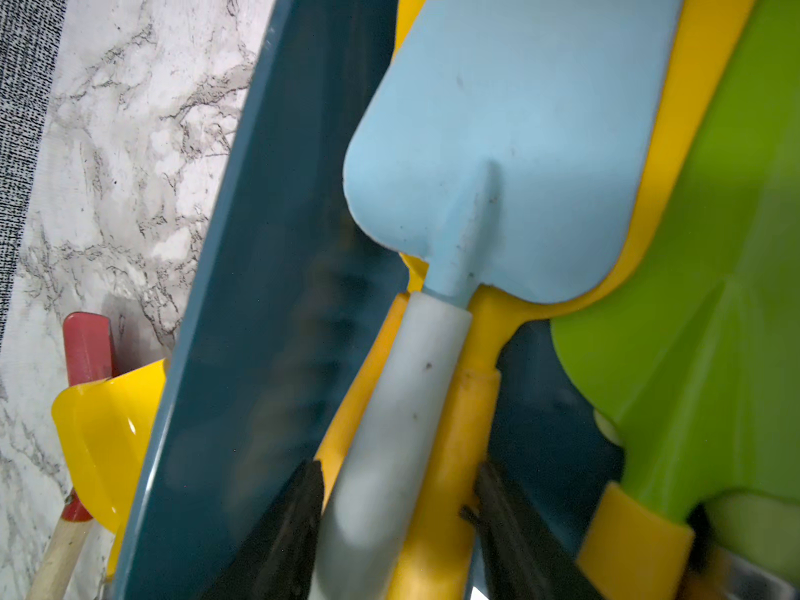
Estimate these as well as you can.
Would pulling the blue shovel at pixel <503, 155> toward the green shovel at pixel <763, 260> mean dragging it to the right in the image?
yes

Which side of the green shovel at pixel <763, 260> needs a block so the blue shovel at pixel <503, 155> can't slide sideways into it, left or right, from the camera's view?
left

